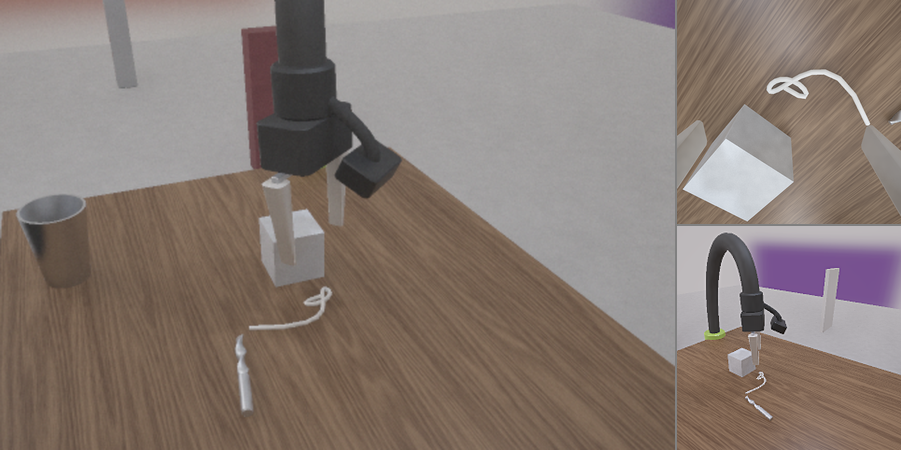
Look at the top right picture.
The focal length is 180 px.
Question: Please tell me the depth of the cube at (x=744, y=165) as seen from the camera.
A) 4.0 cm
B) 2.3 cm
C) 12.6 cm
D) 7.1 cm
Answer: C)

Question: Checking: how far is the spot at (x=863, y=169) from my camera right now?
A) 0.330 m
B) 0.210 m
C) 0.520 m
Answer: B)

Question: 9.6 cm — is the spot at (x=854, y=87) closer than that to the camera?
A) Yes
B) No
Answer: B)

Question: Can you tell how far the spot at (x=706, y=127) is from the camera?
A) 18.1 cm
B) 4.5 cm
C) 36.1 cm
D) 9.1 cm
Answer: A)

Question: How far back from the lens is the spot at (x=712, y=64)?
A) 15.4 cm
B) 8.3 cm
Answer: A)

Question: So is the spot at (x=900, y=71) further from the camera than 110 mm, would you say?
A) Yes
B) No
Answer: A)

